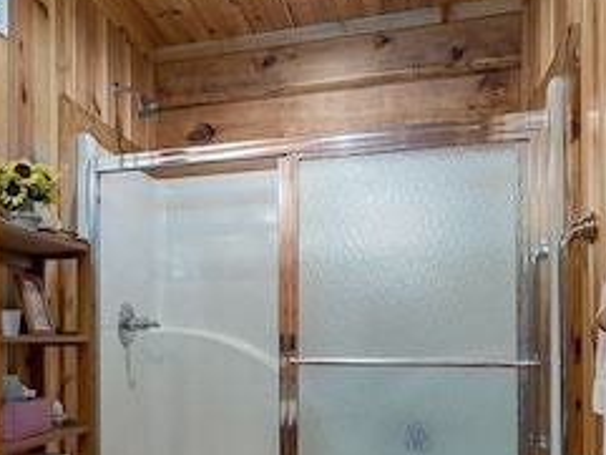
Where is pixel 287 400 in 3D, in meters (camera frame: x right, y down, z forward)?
(-0.06, 0.60, 2.61)

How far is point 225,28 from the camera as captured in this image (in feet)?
10.9

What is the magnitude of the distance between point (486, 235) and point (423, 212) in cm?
20

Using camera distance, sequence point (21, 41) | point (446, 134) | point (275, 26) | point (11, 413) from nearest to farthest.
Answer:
point (11, 413), point (21, 41), point (446, 134), point (275, 26)

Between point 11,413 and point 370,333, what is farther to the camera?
point 370,333

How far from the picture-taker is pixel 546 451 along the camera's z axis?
7.79 ft

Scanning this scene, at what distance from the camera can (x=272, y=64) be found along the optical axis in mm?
3451

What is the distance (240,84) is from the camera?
136 inches

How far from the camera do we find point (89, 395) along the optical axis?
2112 millimetres

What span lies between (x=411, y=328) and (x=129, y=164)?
1.09m

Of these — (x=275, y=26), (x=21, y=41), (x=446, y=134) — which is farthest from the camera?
(x=275, y=26)

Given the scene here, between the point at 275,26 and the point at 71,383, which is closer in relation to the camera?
the point at 71,383

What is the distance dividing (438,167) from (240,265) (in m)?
0.74

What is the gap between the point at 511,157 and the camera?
259 cm

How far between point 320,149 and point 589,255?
2.98ft

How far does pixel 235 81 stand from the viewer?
3.47 m

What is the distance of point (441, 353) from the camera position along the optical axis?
257cm

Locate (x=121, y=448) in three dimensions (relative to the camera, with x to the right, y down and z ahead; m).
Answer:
(-0.63, 0.78, 2.51)

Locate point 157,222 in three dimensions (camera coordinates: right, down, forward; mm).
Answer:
(-557, -22, 2851)

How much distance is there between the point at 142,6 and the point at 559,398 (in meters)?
2.02

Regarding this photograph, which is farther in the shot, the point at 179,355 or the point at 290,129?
the point at 290,129

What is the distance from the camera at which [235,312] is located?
2.79m

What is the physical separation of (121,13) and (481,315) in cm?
173
